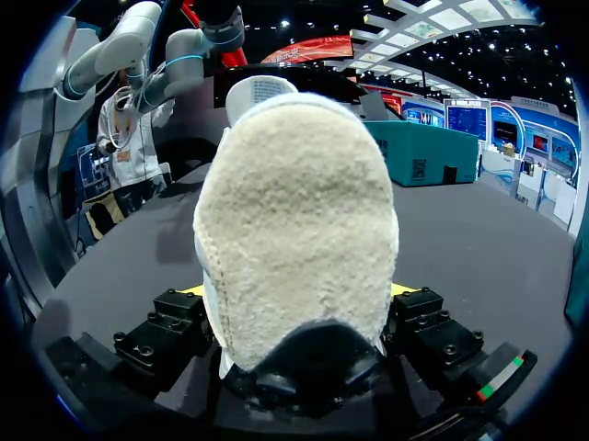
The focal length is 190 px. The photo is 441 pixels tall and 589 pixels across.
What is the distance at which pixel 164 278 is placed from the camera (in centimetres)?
15.5

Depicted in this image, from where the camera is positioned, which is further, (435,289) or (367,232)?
(435,289)

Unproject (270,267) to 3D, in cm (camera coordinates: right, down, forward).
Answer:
(-0.8, 1.5, 5.0)

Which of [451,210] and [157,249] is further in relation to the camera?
[451,210]

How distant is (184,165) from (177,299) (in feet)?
9.235

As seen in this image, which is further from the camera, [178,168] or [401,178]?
[178,168]

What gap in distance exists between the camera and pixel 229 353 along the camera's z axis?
0.168 feet

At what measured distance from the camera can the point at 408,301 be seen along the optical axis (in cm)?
6.7

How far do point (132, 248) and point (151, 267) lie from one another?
0.258 feet

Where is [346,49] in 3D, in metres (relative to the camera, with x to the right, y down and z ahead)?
(1.427, -4.855, 4.194)

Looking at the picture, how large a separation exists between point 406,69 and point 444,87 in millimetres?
1771

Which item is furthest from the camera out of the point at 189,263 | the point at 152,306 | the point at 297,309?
the point at 189,263

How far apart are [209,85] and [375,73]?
563.3cm

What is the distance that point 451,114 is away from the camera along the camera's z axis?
451.9 centimetres

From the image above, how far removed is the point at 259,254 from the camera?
51 millimetres

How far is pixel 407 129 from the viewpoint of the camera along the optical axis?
32.5 cm

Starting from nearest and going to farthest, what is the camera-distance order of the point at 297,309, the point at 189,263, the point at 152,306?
the point at 297,309 → the point at 152,306 → the point at 189,263

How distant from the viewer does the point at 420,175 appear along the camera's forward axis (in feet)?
1.184

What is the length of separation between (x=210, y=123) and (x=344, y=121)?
2.705m

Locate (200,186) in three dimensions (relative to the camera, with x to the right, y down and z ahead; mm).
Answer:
(-263, -68, 472)

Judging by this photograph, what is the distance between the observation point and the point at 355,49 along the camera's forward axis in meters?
4.617

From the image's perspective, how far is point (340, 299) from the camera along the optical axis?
0.051m

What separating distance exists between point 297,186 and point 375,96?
87.8cm
